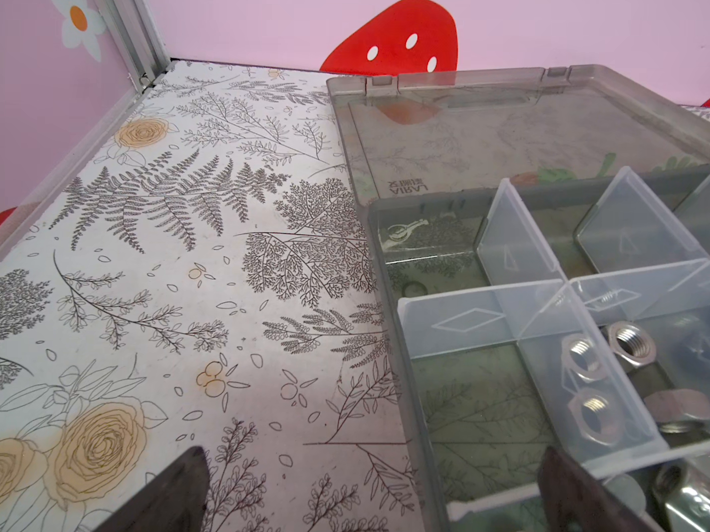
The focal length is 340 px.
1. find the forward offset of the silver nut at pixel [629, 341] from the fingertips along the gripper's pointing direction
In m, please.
0.076 metres
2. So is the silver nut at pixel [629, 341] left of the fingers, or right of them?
Right
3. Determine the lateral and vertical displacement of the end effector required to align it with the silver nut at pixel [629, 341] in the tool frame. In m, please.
Right: 0.129 metres / down: 0.022 metres
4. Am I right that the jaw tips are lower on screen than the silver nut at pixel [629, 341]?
Yes
